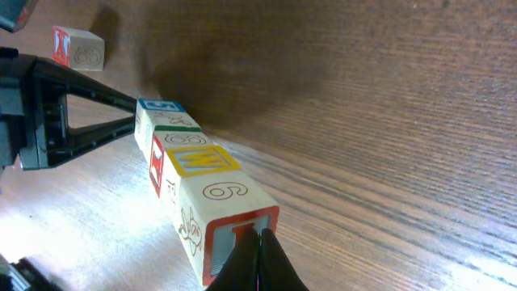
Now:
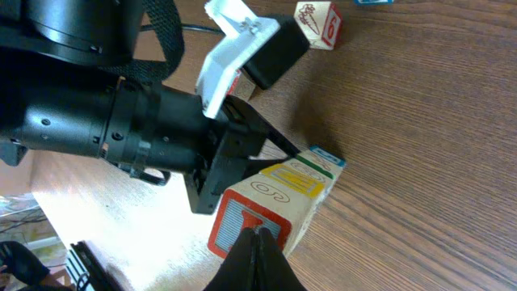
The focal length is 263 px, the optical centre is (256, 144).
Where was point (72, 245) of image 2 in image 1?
[12, 264]
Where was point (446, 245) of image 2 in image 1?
[292, 175]
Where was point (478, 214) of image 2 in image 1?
[310, 134]
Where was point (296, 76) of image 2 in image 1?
[135, 29]
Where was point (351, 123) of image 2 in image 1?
[190, 67]
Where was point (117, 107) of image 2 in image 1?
out of view
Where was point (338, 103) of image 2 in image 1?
[174, 49]
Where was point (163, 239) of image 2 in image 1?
[82, 236]
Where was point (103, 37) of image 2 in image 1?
out of view
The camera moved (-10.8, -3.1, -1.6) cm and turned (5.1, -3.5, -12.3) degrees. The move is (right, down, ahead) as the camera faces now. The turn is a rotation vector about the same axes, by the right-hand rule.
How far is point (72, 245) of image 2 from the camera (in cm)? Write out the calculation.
Same point in image 1: (12, 264)
Lens distortion: small
With the camera's turn undone = (12, 264) rotated by (-5.1, 3.5, 12.3) degrees = (11, 233)
Disparity in x = 11 - 72 = -61 px
Pixels from centre = 11 - 256 = -245 px
Depth = (focal length · move right - pixels from centre · move ahead) / disparity = (263 · (-10.8) - (-245) · (-1.6)) / (-61) = (-2840.4 - 392) / (-61) = -3232.4 / (-61) = 53.0 cm
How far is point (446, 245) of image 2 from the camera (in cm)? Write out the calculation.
Same point in image 1: (292, 175)
Lens distortion: small
With the camera's turn undone = (292, 175) rotated by (-5.1, 3.5, 12.3) degrees = (299, 208)
Disparity in x = 299 - 446 = -147 px
Pixels from centre = 299 - 256 = 43 px
Depth = (focal length · move right - pixels from centre · move ahead) / disparity = (263 · (-10.8) - 43 · (-1.6)) / (-147) = (-2840.4 - (-68.8)) / (-147) = -2771.6 / (-147) = 18.9 cm
